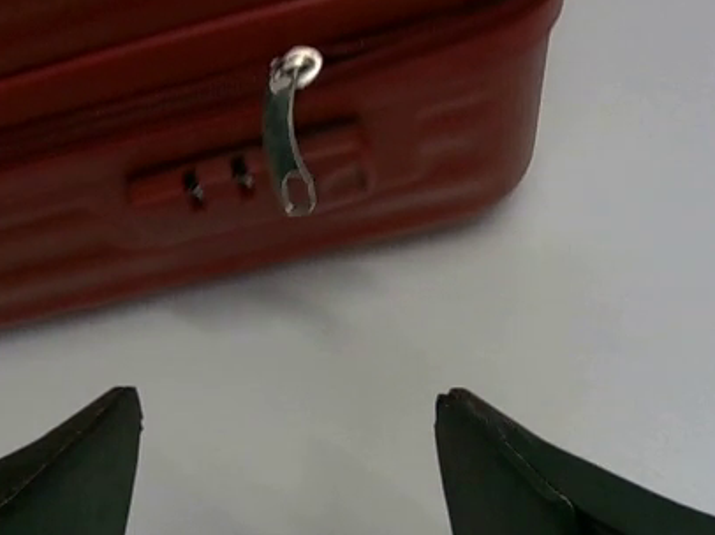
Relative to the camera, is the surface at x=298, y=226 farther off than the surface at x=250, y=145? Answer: Yes
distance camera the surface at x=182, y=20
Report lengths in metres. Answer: 0.195 m
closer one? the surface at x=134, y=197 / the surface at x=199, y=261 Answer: The surface at x=134, y=197
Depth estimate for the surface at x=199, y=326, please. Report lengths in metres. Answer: 0.298 m
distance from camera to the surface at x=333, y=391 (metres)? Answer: 0.273 m
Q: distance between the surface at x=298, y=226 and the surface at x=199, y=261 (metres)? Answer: 0.044 m
